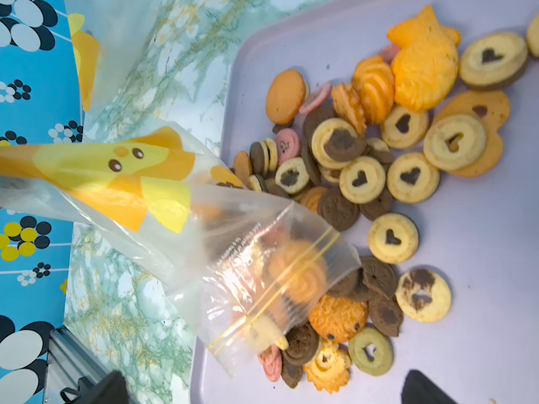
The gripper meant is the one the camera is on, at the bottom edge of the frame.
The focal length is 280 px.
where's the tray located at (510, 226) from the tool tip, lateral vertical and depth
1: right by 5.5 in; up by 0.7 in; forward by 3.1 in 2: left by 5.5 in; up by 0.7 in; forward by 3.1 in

1

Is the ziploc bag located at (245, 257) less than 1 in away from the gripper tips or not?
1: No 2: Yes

1

